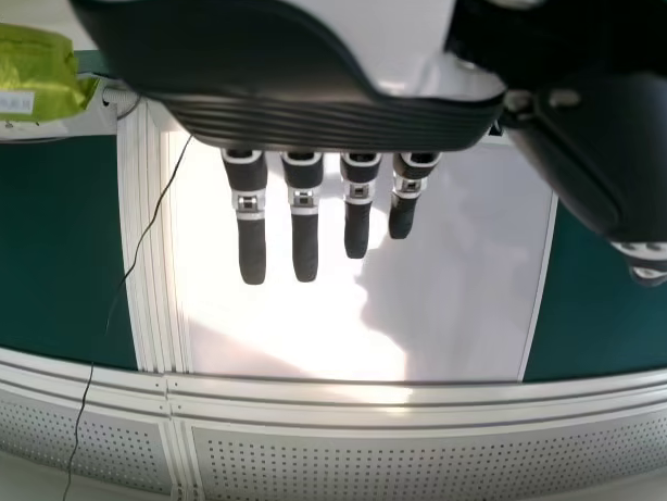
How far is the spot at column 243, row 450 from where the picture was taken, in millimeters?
810 millimeters
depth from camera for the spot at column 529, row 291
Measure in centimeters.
73.0 centimeters
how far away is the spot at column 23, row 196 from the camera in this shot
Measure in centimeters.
65.1 centimeters
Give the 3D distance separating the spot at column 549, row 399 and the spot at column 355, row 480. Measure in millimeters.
451 millimeters
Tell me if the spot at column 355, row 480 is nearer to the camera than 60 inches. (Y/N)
Y
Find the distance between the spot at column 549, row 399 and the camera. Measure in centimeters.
80.1 centimeters
